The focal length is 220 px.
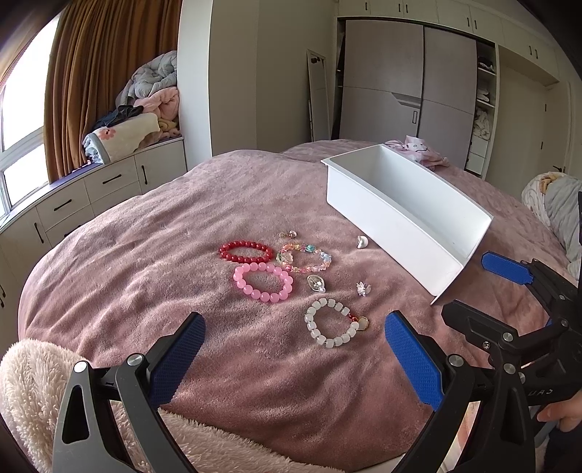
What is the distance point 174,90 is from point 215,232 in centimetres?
137.8

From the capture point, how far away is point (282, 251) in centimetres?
34.5

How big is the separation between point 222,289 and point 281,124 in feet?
5.990

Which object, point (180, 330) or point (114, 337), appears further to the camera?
point (114, 337)

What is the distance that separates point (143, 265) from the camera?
0.283 m

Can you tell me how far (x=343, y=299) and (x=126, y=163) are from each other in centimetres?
140.0

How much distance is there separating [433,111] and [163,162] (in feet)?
8.182

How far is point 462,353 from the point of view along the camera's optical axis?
7.97 inches

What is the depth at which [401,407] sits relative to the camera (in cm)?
16.8

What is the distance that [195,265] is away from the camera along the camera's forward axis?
0.295 meters

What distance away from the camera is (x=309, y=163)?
1.803 feet

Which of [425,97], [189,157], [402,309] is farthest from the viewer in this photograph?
[425,97]

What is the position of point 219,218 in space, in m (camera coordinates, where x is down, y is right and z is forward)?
(-0.060, -0.139, 0.403)

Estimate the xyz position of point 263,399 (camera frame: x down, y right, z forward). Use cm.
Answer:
(13.8, -2.7, 17.2)

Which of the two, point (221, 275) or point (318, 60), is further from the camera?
point (318, 60)

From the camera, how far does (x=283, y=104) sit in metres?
1.606

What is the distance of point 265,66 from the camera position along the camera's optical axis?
126.0 cm
